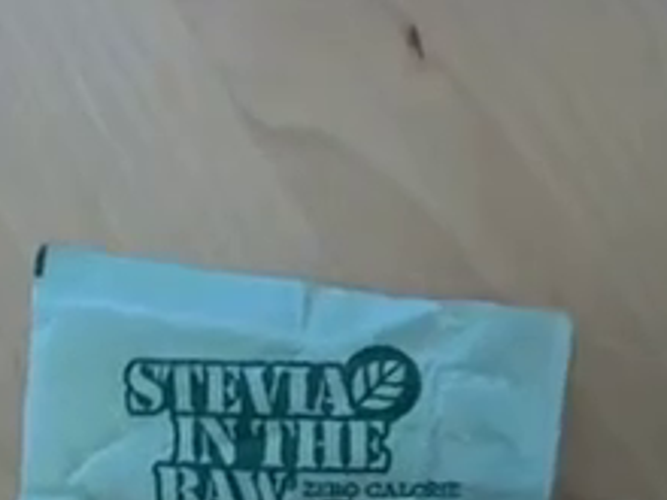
Operator: please estimate depth for the green-and-white packet at pixel [286, 456]
I need it in inches. Format: JSON
Robot: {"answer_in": 4.4}
Operator: Pixel [447, 37] closer than 2.5 inches to the lens? Format: JSON
Robot: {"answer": false}
Operator: Compute the depth of pixel [171, 234] in camera coordinates. I need it in inches. Format: JSON
Robot: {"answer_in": 4.5}
Operator: Checking: how far is pixel [74, 165] from my camera right now, in inches? Format: JSON
Robot: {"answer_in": 4.6}
Operator: Pixel [653, 28] is how far from the camera, in inches? Format: JSON
Robot: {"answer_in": 4.2}
